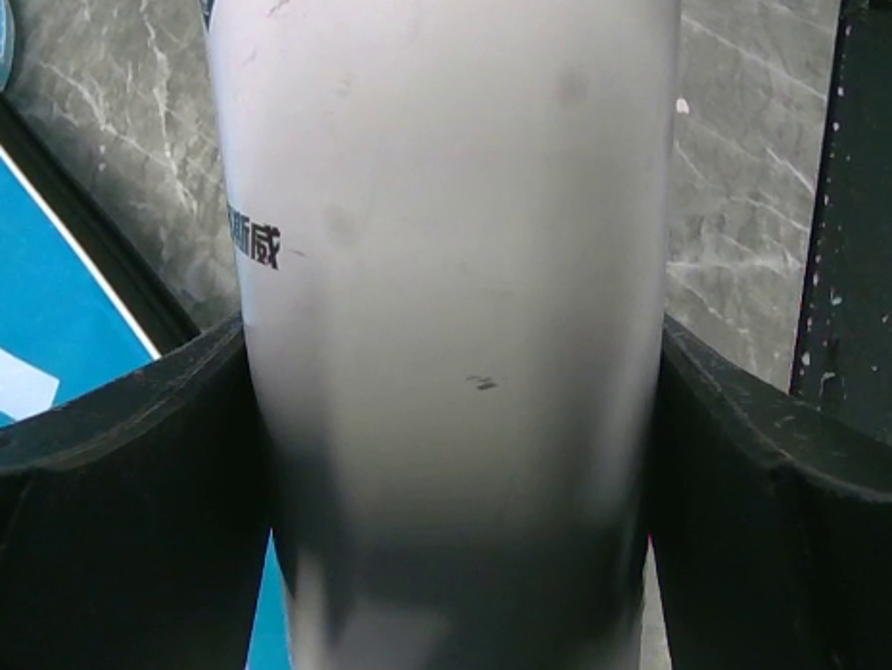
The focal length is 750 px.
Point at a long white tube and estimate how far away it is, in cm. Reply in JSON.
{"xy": [446, 202], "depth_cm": 8.2}
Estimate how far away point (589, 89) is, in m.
0.082
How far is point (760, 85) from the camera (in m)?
0.389
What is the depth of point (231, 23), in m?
0.086
